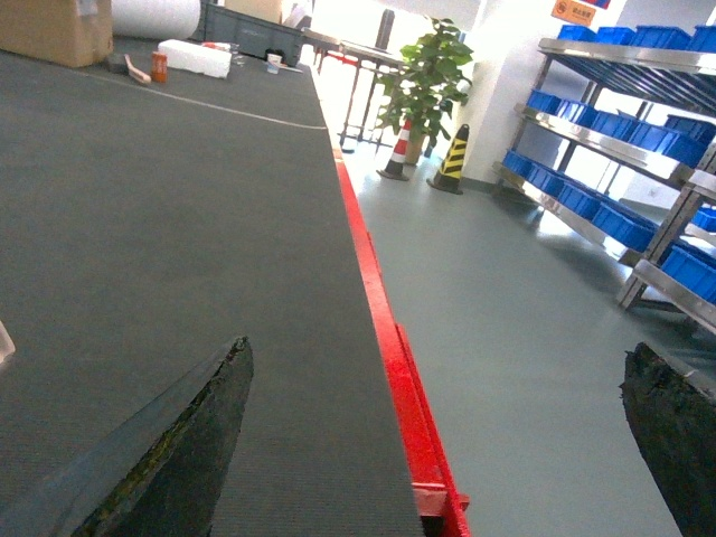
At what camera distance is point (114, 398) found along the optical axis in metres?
0.34

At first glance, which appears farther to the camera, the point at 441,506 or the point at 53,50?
the point at 53,50

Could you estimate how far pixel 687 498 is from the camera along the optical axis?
0.259 ft

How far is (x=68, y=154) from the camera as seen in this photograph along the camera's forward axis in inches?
28.39

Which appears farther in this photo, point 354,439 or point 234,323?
point 234,323

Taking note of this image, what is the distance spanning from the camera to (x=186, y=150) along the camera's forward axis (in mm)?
894

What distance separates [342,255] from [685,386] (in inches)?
23.64

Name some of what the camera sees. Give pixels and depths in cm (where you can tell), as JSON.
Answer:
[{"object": "red strip", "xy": [386, 324], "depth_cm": 54.3}, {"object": "potted plant", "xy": [431, 67]}]

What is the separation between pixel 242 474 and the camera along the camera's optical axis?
0.32m

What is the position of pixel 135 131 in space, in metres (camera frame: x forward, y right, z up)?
(0.914, -0.481, 0.301)

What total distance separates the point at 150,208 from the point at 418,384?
45.4 cm

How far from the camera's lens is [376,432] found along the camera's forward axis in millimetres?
382

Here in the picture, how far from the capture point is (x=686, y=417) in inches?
3.07

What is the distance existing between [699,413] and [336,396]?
0.35m

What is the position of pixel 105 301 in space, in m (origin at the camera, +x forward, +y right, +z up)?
(0.436, -0.259, -0.024)

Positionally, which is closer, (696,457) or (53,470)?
(696,457)

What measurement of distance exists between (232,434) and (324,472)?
27.0cm

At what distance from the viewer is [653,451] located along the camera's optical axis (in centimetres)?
8.7
